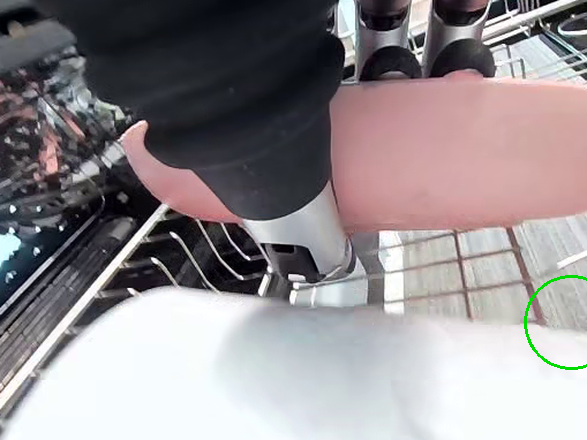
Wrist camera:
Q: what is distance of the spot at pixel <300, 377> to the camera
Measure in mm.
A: 68
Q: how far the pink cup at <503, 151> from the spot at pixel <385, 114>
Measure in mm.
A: 31
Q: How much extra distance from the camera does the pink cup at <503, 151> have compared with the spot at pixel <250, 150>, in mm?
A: 24
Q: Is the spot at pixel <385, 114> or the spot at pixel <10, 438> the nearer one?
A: spot at pixel <10, 438>
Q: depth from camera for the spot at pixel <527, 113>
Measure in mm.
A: 81
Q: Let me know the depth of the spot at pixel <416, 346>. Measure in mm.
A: 71
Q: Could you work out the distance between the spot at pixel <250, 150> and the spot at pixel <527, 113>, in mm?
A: 68
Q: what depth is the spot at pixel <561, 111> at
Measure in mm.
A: 80
